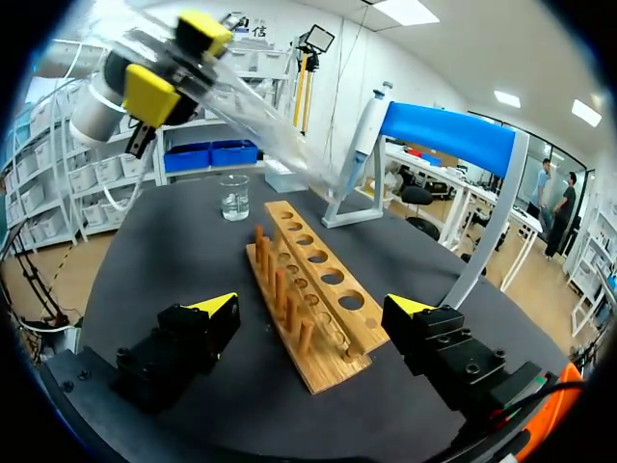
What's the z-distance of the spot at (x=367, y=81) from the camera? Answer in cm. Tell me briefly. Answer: The distance between the lens and the spot at (x=367, y=81) is 233.9 centimeters.
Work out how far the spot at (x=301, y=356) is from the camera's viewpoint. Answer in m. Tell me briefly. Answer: The estimated depth of the spot at (x=301, y=356) from the camera is 0.170 meters.
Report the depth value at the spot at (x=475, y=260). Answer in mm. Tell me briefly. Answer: Relative to the camera, the spot at (x=475, y=260) sits at a depth of 181 millimeters.
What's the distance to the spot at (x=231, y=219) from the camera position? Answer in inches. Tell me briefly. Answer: The z-distance from the camera to the spot at (x=231, y=219) is 15.8 inches.
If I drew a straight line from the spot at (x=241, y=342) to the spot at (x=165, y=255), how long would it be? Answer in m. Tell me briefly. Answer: Between the spot at (x=241, y=342) and the spot at (x=165, y=255), the distance is 0.217 meters.
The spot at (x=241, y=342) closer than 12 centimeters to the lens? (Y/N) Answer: N.
